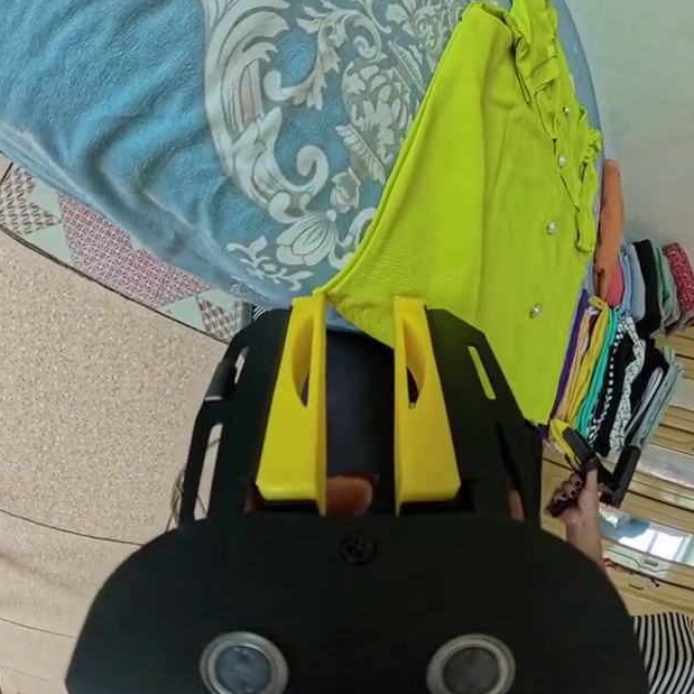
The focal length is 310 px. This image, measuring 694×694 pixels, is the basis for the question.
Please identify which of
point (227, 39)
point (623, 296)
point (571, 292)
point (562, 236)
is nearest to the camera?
point (227, 39)

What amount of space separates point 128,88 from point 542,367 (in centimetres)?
83.3

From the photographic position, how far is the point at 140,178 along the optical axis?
160mm

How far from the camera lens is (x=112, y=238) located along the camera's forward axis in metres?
0.65

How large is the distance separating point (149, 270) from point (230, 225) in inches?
28.64

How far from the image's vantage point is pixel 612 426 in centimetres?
79.5

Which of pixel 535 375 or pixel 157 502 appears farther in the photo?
pixel 157 502

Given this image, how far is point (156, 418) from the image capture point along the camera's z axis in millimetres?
891

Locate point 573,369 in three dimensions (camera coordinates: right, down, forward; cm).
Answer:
(76.5, 9.5, 90.6)

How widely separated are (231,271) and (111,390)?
76.5 centimetres

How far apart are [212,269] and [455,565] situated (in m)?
0.37

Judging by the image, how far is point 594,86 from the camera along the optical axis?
75.4 cm

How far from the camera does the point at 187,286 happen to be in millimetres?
843

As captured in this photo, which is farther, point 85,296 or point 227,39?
point 85,296

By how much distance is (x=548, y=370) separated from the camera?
0.71m

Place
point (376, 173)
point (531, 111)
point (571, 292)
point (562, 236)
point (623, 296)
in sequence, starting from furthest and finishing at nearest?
point (623, 296) → point (571, 292) → point (562, 236) → point (531, 111) → point (376, 173)

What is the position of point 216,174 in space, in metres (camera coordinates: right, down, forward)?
(-0.080, -0.102, 0.163)

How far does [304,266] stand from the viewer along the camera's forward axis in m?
0.24

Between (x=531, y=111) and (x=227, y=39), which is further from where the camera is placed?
(x=531, y=111)

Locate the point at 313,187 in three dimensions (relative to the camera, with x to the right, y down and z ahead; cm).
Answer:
(-2.3, -10.5, 19.2)

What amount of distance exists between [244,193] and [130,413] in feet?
3.07

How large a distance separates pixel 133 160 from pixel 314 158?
117 mm

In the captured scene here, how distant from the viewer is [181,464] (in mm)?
984
